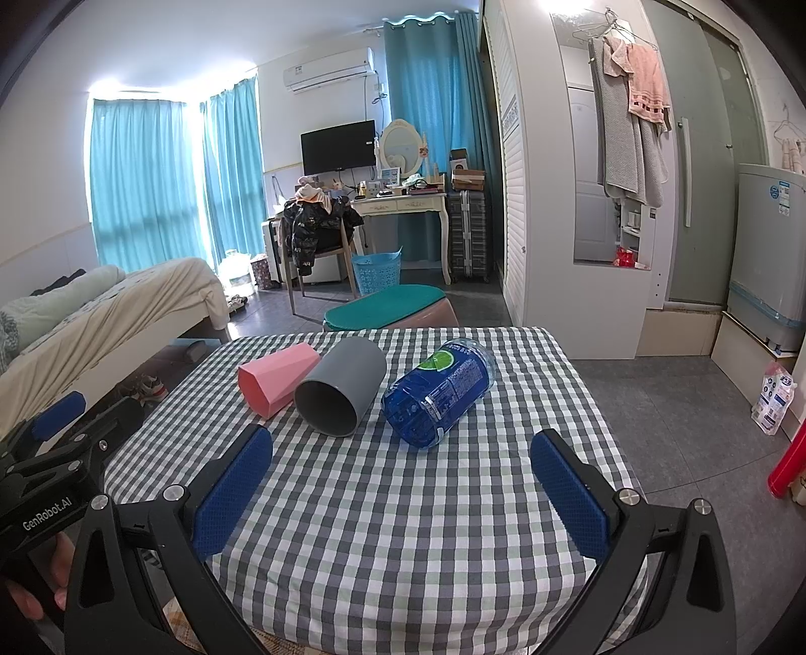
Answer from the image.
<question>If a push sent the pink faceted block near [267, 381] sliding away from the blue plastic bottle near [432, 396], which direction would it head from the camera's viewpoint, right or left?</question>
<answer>Left.</answer>
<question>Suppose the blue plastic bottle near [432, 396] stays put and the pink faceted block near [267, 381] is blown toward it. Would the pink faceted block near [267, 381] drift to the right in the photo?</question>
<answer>Yes.</answer>
